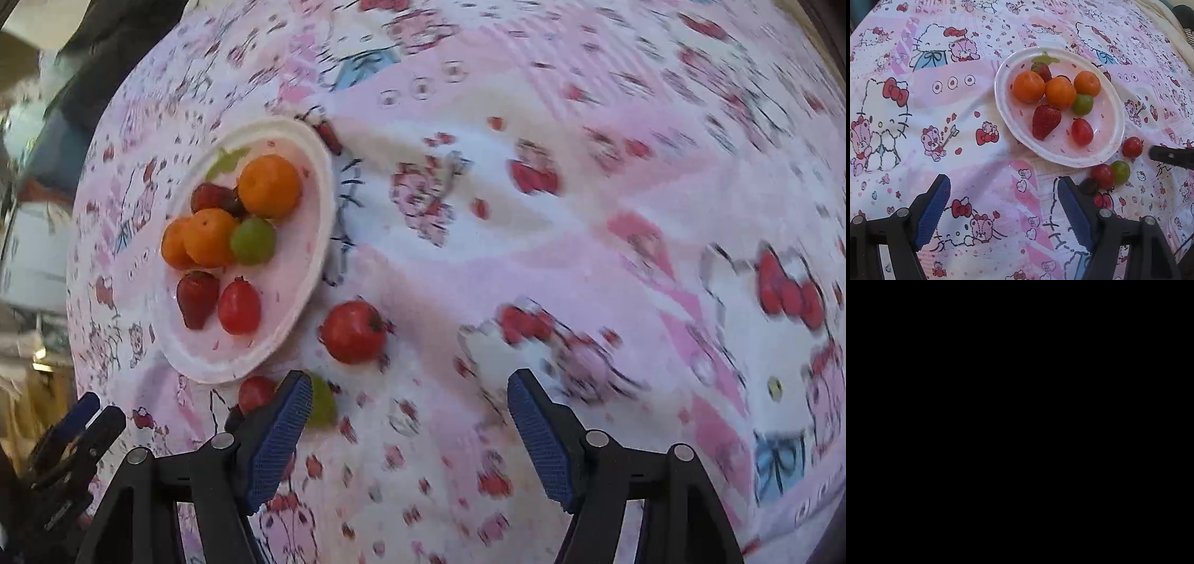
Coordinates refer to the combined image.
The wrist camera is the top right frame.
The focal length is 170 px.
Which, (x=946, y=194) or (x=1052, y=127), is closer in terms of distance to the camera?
(x=946, y=194)

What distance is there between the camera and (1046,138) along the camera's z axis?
213 millimetres

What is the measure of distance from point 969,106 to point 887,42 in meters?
0.198

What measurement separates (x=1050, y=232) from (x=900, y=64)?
295mm

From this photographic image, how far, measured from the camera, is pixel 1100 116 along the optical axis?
0.247m

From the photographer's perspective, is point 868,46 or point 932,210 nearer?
point 932,210

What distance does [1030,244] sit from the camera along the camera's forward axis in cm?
15.7

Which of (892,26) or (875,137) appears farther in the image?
(892,26)

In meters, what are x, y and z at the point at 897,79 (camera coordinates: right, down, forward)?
(-0.166, -0.082, 0.176)

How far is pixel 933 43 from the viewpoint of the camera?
0.220m

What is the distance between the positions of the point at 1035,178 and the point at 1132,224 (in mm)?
130

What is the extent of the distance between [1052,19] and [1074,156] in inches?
12.46

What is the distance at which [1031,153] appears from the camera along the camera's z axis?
0.655 ft

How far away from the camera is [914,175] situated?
0.489ft

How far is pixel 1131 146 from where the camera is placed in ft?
0.703

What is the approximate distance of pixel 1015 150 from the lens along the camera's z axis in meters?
0.193

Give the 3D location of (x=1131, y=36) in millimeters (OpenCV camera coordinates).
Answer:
(341, -300, 365)
